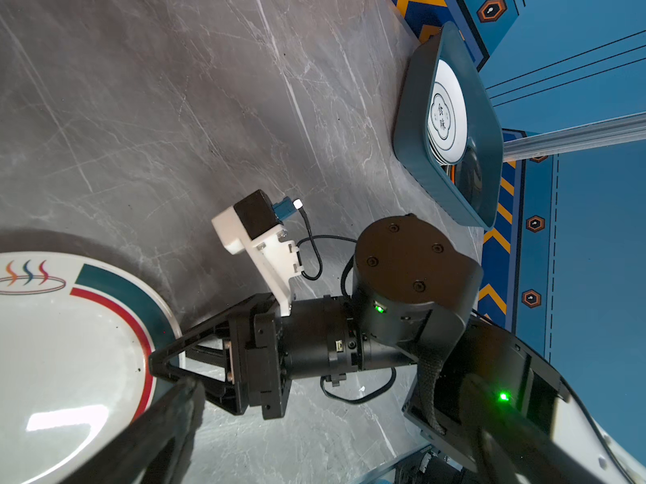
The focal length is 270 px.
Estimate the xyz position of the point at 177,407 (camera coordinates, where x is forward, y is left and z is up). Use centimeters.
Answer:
(7.8, 4.1, -4.3)

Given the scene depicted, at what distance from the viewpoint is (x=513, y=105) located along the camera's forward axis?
67.3cm

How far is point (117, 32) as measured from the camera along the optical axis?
214mm

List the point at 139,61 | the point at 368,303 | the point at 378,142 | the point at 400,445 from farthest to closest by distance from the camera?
the point at 400,445 → the point at 378,142 → the point at 139,61 → the point at 368,303

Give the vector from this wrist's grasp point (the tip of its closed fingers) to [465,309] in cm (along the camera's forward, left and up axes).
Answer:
(3.8, -6.9, 1.8)

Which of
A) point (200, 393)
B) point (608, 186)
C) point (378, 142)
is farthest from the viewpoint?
point (608, 186)

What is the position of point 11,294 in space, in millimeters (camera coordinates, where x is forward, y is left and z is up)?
(175, 194, -31)

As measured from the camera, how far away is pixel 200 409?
0.305ft

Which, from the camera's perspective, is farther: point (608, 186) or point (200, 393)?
point (608, 186)

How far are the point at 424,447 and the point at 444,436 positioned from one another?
19.28 inches

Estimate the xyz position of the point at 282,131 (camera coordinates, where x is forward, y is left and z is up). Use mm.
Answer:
(314, 46, 120)

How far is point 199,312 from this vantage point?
0.848ft

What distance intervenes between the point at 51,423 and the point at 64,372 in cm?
3.1

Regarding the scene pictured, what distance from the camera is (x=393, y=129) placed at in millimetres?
460

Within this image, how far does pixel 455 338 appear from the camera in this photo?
0.139 m

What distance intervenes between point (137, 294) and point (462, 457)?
0.807ft

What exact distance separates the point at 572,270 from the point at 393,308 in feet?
2.642

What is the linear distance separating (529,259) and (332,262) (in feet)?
2.228

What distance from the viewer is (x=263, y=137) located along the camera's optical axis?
11.71 inches

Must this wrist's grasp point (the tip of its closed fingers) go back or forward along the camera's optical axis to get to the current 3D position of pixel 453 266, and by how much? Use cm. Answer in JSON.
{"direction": "forward", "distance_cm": 5.0}

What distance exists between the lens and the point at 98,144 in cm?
20.8

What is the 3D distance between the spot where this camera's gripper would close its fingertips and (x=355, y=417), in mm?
371

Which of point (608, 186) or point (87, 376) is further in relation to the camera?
point (608, 186)

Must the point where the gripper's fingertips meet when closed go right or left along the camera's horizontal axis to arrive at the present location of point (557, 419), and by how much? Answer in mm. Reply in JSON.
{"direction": "right", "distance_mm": 150}

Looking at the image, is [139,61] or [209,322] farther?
[139,61]

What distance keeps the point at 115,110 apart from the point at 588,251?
94.5 centimetres

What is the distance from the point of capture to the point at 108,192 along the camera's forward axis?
0.698 ft
